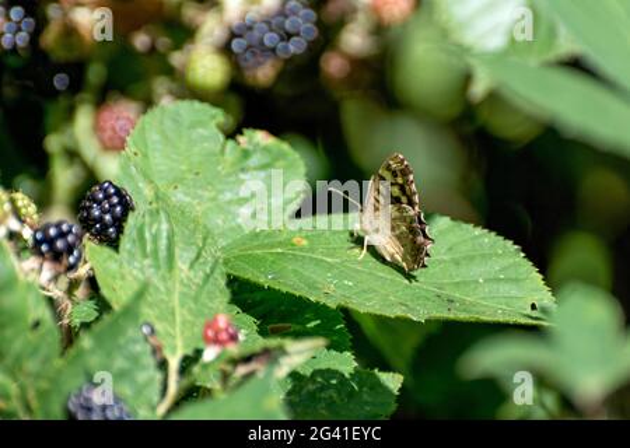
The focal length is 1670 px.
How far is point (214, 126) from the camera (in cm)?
43.4
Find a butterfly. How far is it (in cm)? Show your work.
Pixel: (395, 216)
Endpoints: (387, 158), (406, 272)
Apparent span = √((406 − 387)² + (272 − 158)²) = 116 px
Real span ≈ 2.9 cm
Distance = focal length × real span ÷ apparent span = 1670 × 2.9 ÷ 116 = 41.8 cm
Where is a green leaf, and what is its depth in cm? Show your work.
Pixel: (384, 287)
Endpoints: (224, 256), (549, 293)
Apparent span = √((549 − 224)² + (293 − 256)²) = 327 px
Real span ≈ 7.7 cm
Distance = focal length × real span ÷ apparent span = 1670 × 7.7 ÷ 327 = 39.3 cm
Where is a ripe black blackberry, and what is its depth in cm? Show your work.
Pixel: (105, 212)
Endpoints: (100, 241), (109, 181)
Apparent span = √((109 − 100)² + (241 − 181)²) = 61 px
Real span ≈ 1.4 cm
Distance = focal length × real span ÷ apparent span = 1670 × 1.4 ÷ 61 = 38.3 cm
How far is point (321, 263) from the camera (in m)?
0.393
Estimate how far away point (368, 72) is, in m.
0.628
